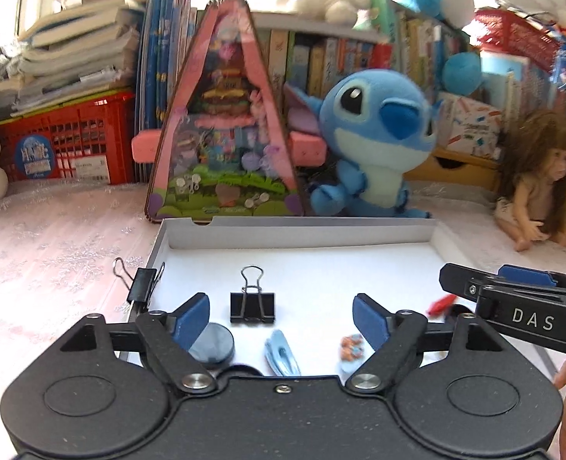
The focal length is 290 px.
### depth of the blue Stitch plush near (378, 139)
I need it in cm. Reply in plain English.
28.4 cm from the camera.

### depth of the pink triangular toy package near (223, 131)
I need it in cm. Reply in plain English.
28.7 cm from the camera.

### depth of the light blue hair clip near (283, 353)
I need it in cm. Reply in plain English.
17.3 cm from the camera.

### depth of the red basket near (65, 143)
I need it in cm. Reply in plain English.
32.6 cm from the camera.

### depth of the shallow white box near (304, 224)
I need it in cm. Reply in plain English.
27.6 cm from the camera.

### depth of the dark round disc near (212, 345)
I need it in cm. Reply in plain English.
17.1 cm from the camera.

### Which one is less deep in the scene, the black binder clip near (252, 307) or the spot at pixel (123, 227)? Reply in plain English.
It looks like the black binder clip near (252, 307) is nearer.

